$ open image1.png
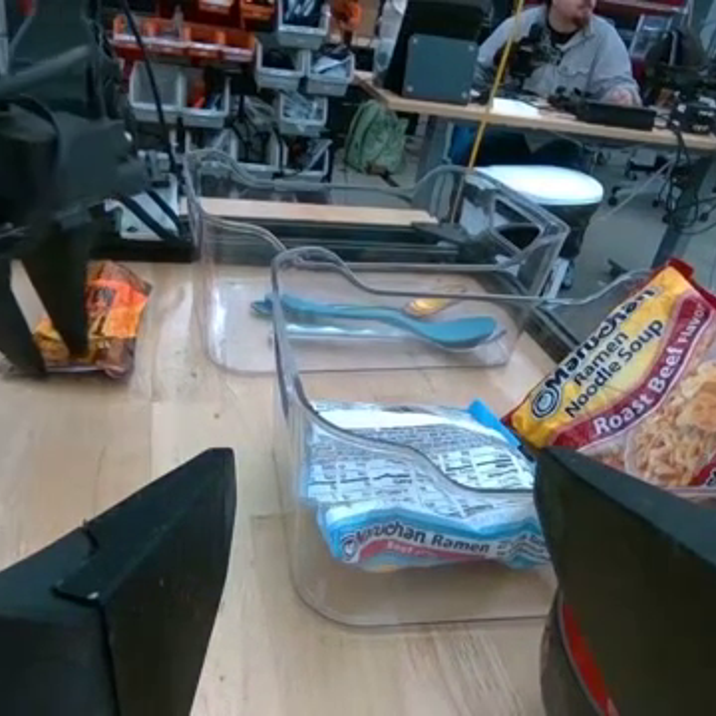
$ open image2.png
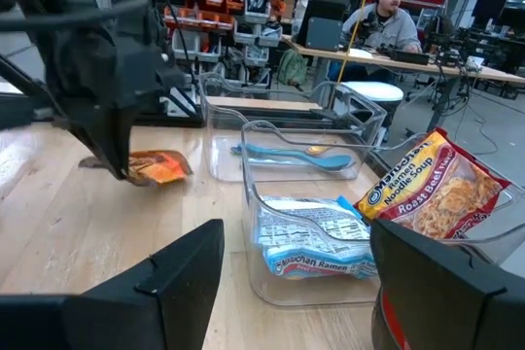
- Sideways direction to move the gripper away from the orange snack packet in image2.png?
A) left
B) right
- A)
